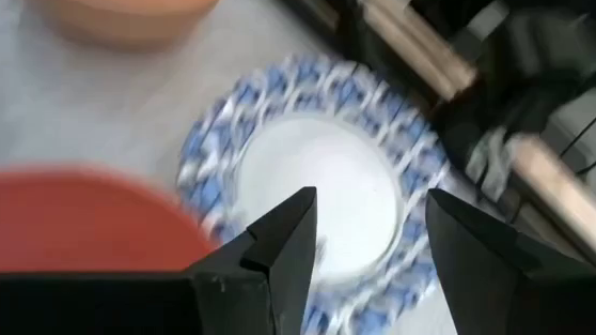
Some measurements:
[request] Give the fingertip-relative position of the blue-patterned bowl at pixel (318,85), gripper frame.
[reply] left by 0.027 metres, up by 0.001 metres and forward by 0.191 metres
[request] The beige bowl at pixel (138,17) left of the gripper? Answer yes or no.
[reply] yes
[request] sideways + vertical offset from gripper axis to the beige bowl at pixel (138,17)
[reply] left by 0.131 metres and up by 0.055 metres
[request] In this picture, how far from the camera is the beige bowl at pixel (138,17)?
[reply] 0.206 metres
